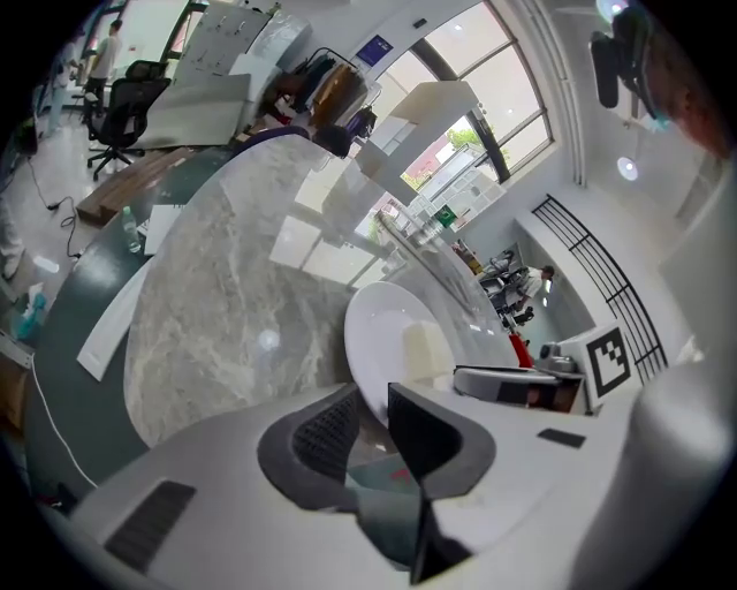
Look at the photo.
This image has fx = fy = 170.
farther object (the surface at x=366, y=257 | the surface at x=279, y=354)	The surface at x=366, y=257.
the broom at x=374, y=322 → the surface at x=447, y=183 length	Not in frame.
